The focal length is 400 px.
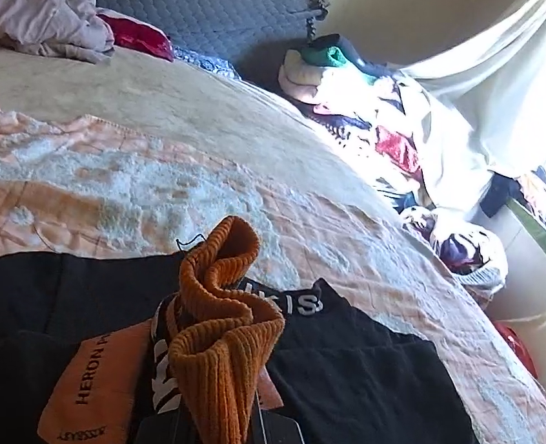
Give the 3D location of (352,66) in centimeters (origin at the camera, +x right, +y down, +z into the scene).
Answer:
(39.0, -74.5, 178.3)

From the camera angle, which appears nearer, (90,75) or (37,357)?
(37,357)

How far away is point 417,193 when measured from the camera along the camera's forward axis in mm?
1886

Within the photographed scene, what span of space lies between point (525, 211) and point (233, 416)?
2.15m

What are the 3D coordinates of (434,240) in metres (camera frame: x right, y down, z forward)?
(0.689, 0.055, 1.598)

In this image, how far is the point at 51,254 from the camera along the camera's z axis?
0.754ft

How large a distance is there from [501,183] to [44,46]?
2085 mm

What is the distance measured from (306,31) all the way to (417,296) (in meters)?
1.84

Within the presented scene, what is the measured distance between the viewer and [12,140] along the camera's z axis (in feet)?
1.17

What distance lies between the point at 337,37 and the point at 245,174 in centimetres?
143.8

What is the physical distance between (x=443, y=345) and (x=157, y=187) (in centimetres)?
39.8

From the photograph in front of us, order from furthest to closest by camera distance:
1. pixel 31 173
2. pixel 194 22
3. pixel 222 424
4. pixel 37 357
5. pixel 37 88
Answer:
1. pixel 194 22
2. pixel 37 88
3. pixel 31 173
4. pixel 37 357
5. pixel 222 424

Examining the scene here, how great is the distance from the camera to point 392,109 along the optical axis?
181.3cm

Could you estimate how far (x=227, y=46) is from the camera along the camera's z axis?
1873 mm

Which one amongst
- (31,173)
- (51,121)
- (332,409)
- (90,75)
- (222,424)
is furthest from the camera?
(90,75)

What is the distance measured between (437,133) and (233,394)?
2.02 meters

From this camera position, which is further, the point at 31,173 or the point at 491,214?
the point at 491,214

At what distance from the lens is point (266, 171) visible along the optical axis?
0.71m

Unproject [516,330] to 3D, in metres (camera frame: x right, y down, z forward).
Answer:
(1.131, 0.430, 1.523)

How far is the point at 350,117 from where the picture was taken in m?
1.71

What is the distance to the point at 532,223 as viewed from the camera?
1.72m

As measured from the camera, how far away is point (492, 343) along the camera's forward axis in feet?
1.83
